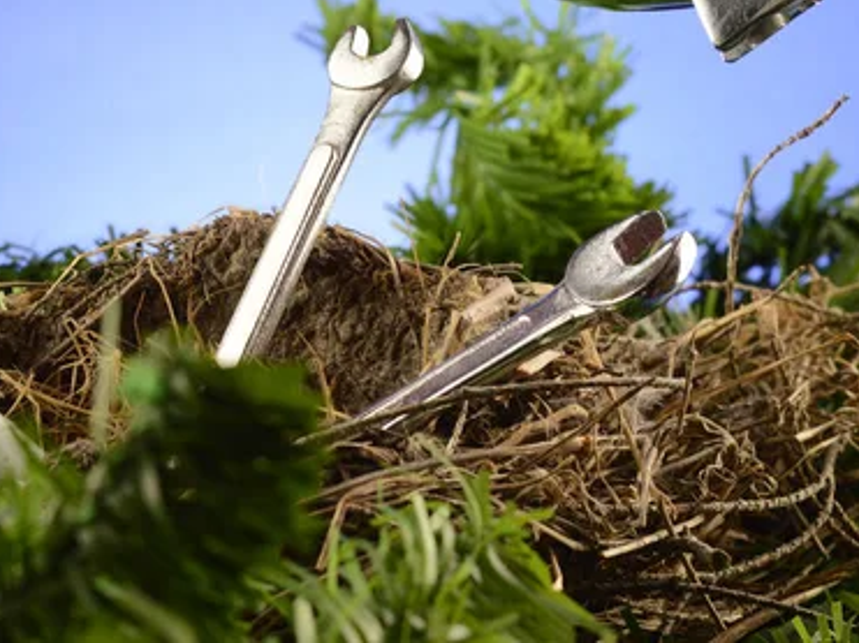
(1) i need the depth for the open-end wrench at pixel (322, 176)
Solution: 48.5 cm
(2) Range to the wrench handle at pixel (492, 355)?
Solution: 45.1 cm
(3) I'm checking: the spot at (126, 472) further than 40 cm from the camera? (Y/N)
Solution: N
(4) Report the point-to-point distance between the wrench handle at pixel (492, 355) and the open-end wrench at pixel (322, 176).
Solution: 5.6 cm
(5) What is the distance between the spot at (825, 373) and the spot at (126, 472), measured point to point?
Solution: 24.5 cm
(6) Let me know whether the spot at (137, 297) is farther from the camera than 30 cm. (Y/N)
Solution: Y
(7) Range to the spot at (33, 334)?
Solution: 50.4 cm
